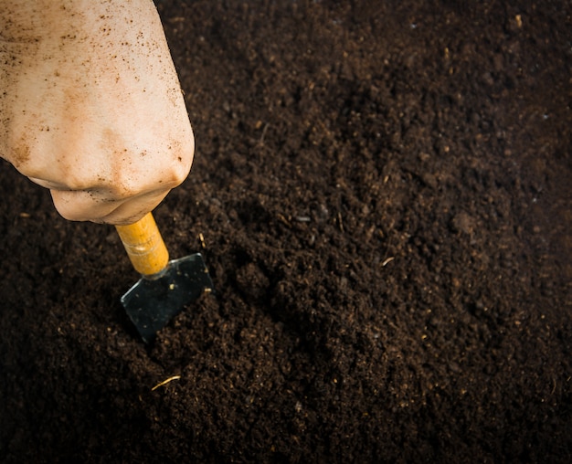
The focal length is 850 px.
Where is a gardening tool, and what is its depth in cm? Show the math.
Location: (159, 278)
Edge pixels: (146, 215), (167, 321)
Size in pixels = sqrt((167 - 146)^2 + (321 - 215)^2) = 108 px
Real size: about 6.1 cm
Depth = focal length * real size / size in pixels = 850 * 6.1 / 108 = 48.0 cm
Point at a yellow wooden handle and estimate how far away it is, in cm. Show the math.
Location: (144, 246)
Edge pixels: (134, 223), (156, 273)
Size in pixels = sqrt((156 - 134)^2 + (273 - 223)^2) = 55 px
Real size: about 2.8 cm
Depth = focal length * real size / size in pixels = 850 * 2.8 / 55 = 43.3 cm
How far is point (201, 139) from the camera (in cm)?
56.6
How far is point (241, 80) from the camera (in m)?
0.59
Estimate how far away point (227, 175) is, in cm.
54.7
